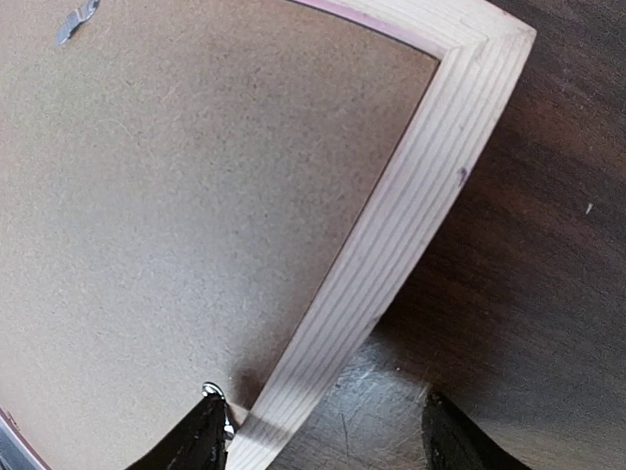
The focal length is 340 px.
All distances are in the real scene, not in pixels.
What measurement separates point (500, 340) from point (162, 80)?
11.8 centimetres

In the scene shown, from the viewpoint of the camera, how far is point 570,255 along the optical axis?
0.231 feet

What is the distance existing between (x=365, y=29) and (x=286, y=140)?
0.03m

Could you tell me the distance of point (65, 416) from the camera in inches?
6.03

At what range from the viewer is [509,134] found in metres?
0.07

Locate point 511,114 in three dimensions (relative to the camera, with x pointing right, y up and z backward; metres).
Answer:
(0.047, 0.029, -0.068)

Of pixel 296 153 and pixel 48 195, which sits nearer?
pixel 296 153

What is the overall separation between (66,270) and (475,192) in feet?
0.48

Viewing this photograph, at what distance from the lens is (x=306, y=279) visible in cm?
8.3

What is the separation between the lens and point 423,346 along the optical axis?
8.8 cm

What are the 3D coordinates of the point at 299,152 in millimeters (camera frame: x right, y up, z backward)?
(-3, 19, -76)

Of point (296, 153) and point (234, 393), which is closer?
point (296, 153)

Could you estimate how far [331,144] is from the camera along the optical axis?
7.3cm

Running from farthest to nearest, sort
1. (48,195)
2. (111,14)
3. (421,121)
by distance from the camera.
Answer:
(48,195)
(111,14)
(421,121)

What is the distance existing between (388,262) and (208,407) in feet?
0.21

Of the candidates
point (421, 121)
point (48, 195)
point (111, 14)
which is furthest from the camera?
point (48, 195)

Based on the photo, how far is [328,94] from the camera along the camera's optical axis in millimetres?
71

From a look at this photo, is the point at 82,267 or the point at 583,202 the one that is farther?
the point at 82,267

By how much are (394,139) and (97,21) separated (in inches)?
4.15

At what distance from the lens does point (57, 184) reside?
4.05 inches

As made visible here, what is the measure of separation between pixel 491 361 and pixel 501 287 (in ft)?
0.08

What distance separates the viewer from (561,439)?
3.18 inches

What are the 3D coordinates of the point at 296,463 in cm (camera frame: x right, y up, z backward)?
(-0.7, -9.0, -11.3)
